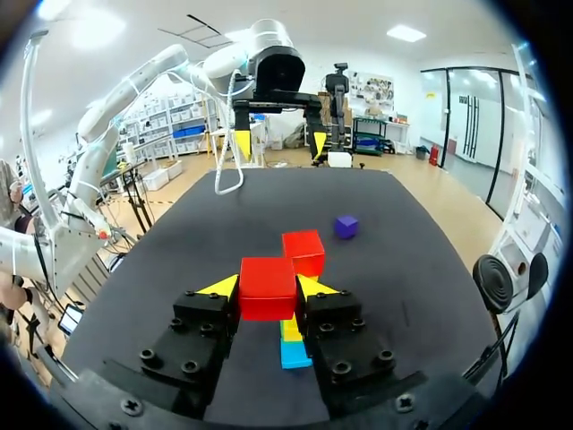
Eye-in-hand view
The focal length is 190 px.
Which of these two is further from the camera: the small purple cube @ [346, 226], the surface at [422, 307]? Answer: Looks like the small purple cube @ [346, 226].
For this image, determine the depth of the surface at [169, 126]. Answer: The camera is 4.006 m from the surface at [169, 126].
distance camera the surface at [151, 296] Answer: It's 0.223 m away.
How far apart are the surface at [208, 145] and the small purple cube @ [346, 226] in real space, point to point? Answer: Around 4.305 m.
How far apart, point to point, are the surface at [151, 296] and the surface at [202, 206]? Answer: I'd say 0.273 m.
